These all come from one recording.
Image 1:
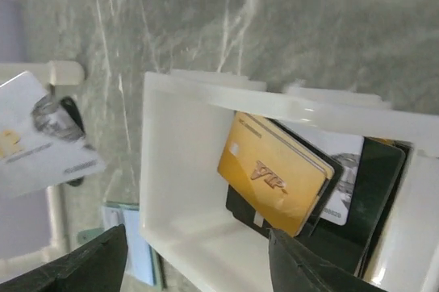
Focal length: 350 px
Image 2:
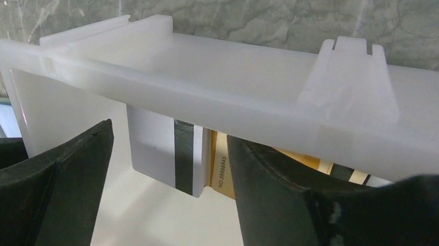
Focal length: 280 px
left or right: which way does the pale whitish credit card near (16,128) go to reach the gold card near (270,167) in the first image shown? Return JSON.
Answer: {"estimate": "right"}
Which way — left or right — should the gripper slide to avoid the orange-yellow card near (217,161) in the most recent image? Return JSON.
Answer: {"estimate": "left"}
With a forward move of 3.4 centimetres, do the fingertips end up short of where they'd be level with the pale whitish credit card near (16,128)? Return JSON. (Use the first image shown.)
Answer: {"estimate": true}
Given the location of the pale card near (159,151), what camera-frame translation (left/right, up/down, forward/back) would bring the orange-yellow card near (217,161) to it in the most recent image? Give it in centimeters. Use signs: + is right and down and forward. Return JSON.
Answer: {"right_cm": -3.4, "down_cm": -0.5, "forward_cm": 0.6}
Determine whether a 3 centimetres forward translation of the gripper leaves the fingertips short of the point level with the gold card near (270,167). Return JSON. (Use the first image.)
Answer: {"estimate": true}
